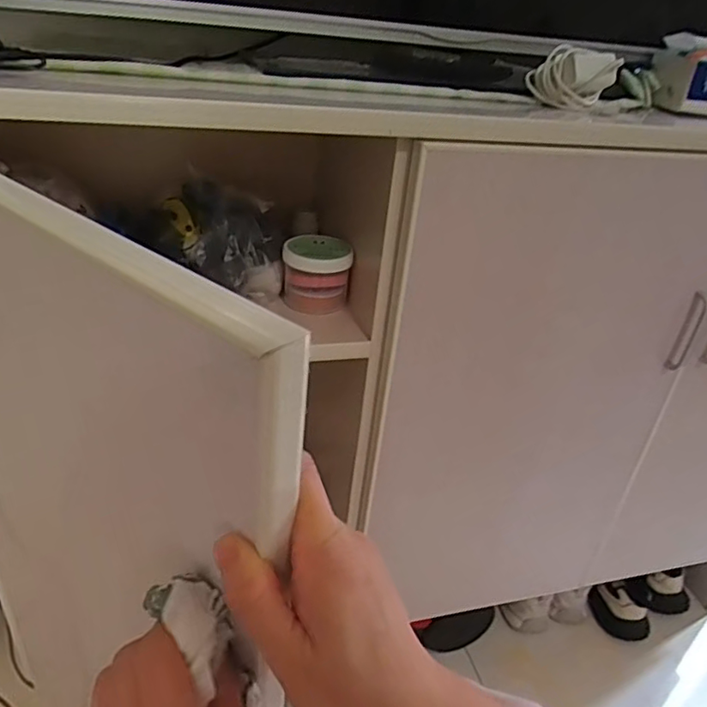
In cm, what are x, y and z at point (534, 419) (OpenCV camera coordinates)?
(22.0, 8.0, 70.4)

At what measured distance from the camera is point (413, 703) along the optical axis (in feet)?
0.709

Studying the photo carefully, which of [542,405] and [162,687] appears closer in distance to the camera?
[162,687]

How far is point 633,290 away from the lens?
2.039 feet

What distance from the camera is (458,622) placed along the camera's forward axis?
38.88 inches

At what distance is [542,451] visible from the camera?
2.404 ft

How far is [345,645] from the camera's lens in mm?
212

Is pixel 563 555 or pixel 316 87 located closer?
pixel 316 87

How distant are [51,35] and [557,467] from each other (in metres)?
0.779

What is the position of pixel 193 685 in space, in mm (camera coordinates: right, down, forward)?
(-64, 133, 231)

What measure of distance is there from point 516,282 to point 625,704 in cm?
84.5

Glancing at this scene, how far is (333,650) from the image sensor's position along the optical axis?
21.1 centimetres

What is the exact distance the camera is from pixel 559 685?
103.0 cm

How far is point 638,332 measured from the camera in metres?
0.652

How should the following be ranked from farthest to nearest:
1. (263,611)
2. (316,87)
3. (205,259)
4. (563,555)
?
(563,555), (205,259), (316,87), (263,611)

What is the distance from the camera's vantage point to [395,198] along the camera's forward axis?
20.38 inches

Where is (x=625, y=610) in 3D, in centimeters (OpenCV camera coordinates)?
(49.6, 46.8, 105.4)

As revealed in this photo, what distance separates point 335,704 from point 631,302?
0.553 metres

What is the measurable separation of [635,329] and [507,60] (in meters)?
0.331

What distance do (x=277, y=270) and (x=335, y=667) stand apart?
47.8 cm

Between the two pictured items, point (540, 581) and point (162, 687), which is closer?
point (162, 687)

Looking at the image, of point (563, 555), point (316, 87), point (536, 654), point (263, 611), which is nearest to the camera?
point (263, 611)

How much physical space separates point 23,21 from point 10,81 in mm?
216
